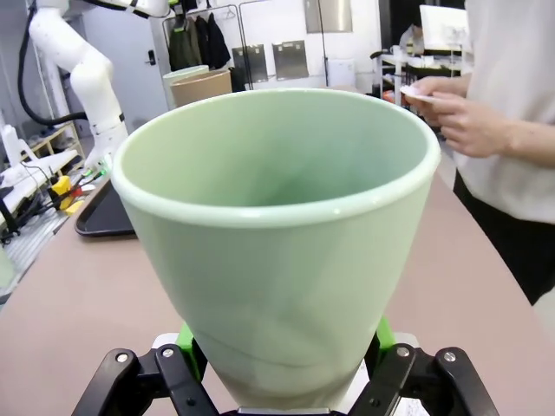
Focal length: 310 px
[request] Give an estimate of the distance between the spot at pixel (x=324, y=103) and the spot at pixel (x=126, y=42). (in cm)
[reply] 440.4 cm
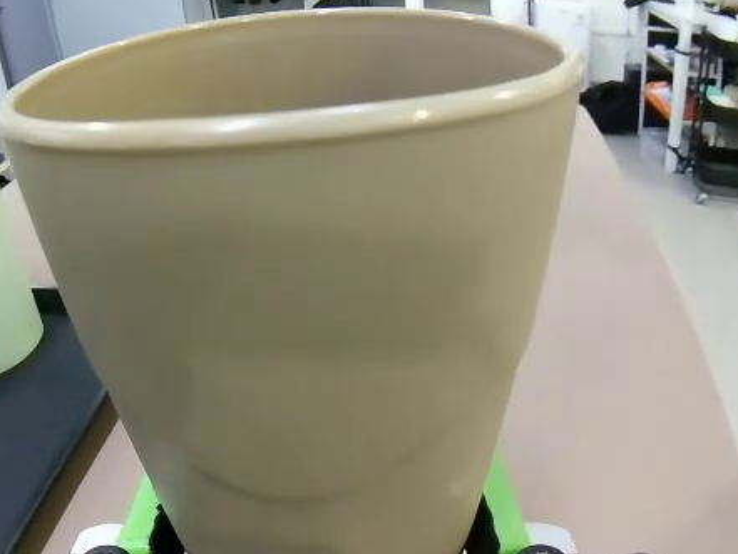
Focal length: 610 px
[request] Give an estimate of the distance between the spot at pixel (x=312, y=74) and the spot at pixel (x=725, y=544). (in cm)
[reply] 21.3 cm
